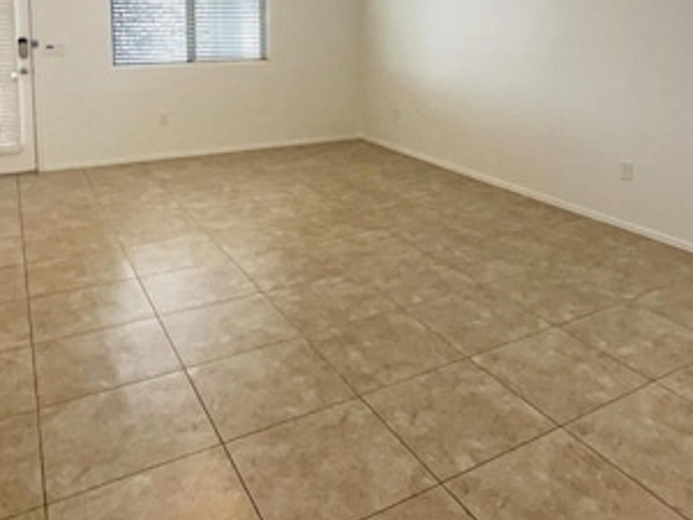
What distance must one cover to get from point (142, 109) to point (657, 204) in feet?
14.9

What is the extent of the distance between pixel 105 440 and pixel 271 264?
1.56 m

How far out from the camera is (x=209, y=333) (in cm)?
304

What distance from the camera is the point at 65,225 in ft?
14.9

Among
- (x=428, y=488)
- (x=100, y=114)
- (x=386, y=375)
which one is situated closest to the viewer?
(x=428, y=488)

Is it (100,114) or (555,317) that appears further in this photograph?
(100,114)

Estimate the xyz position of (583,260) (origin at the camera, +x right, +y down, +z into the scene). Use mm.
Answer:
(1357, -7, 3739)

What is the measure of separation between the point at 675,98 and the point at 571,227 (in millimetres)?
1051

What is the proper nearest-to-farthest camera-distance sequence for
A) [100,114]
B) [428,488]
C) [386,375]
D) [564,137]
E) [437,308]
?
[428,488] → [386,375] → [437,308] → [564,137] → [100,114]

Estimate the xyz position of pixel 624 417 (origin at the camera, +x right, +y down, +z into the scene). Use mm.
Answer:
(971, 533, 2340)

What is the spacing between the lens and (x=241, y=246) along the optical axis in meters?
4.09

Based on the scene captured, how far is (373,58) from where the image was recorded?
686cm

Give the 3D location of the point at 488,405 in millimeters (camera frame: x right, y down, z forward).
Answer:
(515, 503, 2446)

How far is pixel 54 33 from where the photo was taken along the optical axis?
18.6 ft

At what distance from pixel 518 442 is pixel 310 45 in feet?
17.9

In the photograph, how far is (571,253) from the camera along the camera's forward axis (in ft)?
12.6

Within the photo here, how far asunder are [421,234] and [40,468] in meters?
2.52

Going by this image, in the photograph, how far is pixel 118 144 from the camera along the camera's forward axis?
20.4ft

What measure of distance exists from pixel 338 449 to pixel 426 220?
244cm

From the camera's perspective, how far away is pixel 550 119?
466 cm

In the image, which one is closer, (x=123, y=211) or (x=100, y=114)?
(x=123, y=211)

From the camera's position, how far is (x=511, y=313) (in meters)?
3.13

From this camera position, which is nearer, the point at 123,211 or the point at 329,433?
the point at 329,433
